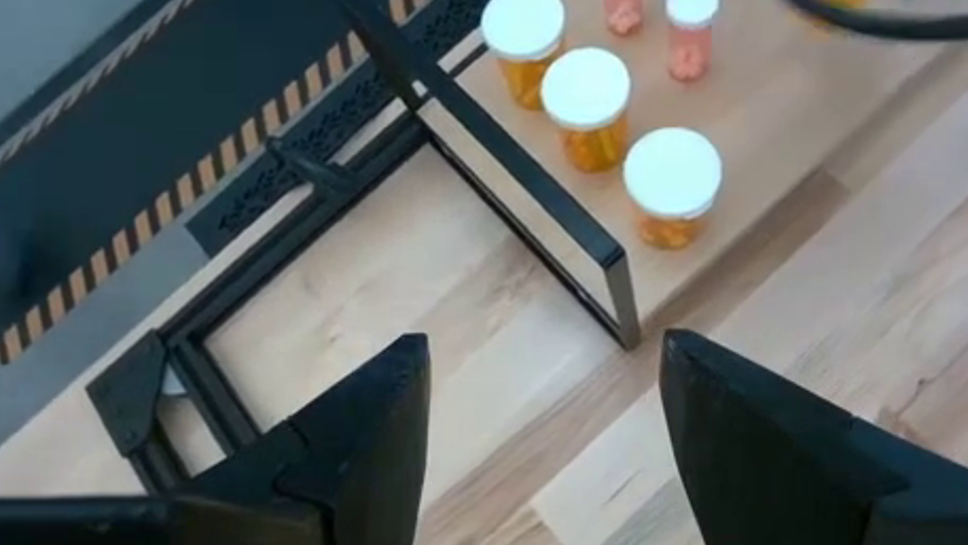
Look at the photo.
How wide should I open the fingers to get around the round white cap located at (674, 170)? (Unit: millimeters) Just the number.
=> 45
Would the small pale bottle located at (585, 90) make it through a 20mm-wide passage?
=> No
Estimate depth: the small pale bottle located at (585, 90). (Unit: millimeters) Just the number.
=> 350
